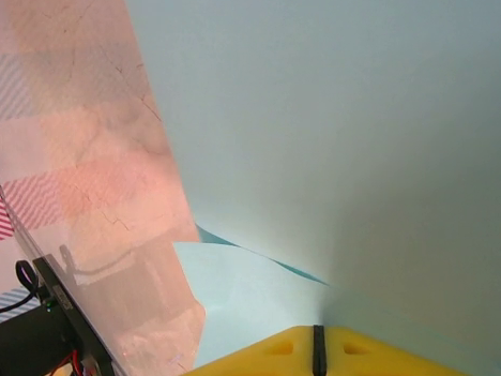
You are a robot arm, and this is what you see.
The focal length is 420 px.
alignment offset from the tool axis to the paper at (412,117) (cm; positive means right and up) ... 1.2, 5.5
